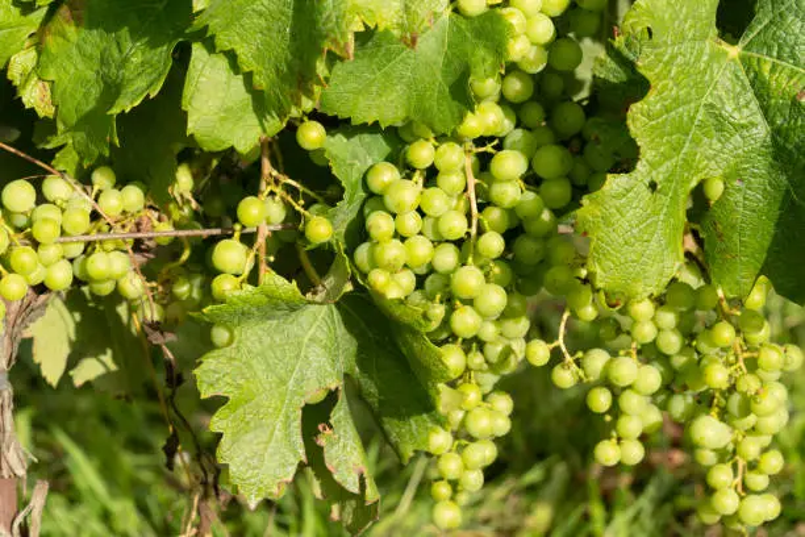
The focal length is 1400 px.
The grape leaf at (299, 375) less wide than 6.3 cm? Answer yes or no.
No.

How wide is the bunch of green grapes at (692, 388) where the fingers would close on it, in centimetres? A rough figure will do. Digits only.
12

